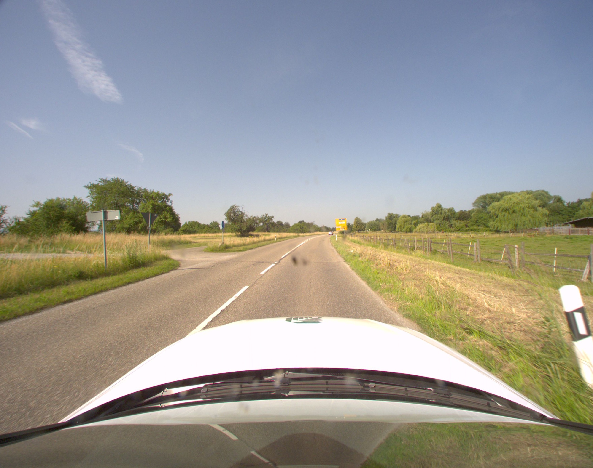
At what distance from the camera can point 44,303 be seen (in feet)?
15.1

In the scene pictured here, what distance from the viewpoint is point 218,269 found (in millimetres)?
9542

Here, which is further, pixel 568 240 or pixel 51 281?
pixel 568 240

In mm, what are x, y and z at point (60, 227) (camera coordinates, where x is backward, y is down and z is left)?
(-24948, -618, 27028)

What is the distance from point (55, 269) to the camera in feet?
22.6

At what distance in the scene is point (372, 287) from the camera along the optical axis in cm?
615

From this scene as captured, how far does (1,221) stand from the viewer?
21.7 m

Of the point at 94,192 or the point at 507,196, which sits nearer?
the point at 94,192

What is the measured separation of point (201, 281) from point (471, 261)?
16782mm

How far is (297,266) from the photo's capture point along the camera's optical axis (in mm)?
10123

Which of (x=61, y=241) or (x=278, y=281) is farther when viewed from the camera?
(x=61, y=241)

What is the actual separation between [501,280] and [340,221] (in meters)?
56.3

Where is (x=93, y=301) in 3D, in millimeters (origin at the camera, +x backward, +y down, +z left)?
(-5056, 1556, 4715)

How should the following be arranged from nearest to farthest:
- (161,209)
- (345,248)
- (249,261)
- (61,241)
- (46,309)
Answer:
(46,309), (249,261), (345,248), (61,241), (161,209)

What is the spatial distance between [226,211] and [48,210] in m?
28.1

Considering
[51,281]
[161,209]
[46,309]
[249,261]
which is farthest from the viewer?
[161,209]

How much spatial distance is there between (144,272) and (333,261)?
8.47 meters

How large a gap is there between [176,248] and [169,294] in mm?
18632

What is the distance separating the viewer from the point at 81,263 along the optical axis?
726 centimetres

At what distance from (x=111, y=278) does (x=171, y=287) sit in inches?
93.0

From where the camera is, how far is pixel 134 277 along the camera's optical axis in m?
7.21

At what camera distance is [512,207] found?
72.2 meters

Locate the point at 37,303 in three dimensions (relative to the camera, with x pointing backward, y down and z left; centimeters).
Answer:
(-458, 144, 544)
